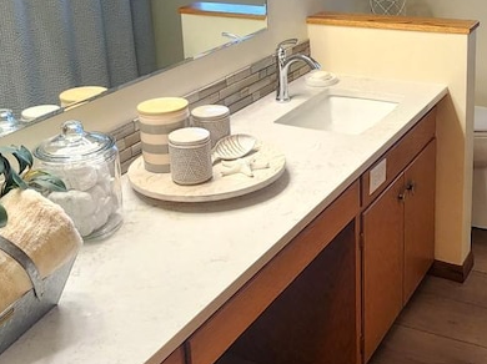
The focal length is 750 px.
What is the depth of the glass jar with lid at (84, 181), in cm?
152.2
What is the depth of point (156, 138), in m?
1.778
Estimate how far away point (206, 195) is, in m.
1.713
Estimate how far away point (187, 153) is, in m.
1.699
